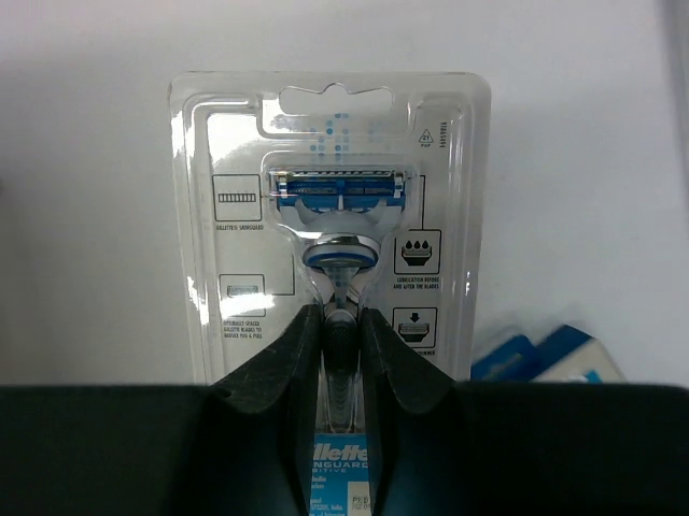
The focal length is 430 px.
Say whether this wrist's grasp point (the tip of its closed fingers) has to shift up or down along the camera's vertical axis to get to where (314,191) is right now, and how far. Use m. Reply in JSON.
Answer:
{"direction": "up", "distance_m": 0.042}

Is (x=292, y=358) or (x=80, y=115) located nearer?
(x=292, y=358)

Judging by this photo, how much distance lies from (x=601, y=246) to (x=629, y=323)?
5.9 centimetres

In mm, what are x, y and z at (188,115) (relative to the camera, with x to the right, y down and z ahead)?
(-61, -56, 167)

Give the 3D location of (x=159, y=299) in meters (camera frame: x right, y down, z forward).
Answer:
(-0.123, 0.029, 0.286)

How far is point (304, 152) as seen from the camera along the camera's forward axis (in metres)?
0.158

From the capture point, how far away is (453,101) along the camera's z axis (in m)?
0.167

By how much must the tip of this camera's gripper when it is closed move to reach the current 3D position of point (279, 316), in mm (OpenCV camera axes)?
(-22, 5, 21)

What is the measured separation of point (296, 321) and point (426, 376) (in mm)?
52

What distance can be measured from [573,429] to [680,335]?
1.179 feet

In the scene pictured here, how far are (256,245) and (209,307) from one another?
1.35 inches

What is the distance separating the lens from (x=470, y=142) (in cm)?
16.7

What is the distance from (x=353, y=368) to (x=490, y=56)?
0.244 meters

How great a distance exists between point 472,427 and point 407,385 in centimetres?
4.8

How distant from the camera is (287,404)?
0.066 m

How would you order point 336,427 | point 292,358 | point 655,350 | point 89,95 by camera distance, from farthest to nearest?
point 655,350, point 89,95, point 336,427, point 292,358

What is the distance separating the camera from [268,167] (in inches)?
6.29

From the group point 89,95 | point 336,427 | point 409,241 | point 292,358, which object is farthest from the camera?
point 89,95

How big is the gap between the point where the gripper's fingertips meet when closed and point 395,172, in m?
0.055

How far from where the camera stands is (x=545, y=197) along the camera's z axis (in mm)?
290

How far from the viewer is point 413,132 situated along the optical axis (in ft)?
0.528

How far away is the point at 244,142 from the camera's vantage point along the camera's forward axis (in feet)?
0.532

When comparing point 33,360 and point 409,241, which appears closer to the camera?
point 409,241

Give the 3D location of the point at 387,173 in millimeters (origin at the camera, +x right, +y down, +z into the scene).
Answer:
(16, -30, 155)

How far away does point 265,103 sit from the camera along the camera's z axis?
16.6cm

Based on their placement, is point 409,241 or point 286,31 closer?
point 409,241

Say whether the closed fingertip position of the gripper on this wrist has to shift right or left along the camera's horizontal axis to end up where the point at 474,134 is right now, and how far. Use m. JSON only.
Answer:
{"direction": "right", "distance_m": 0.055}
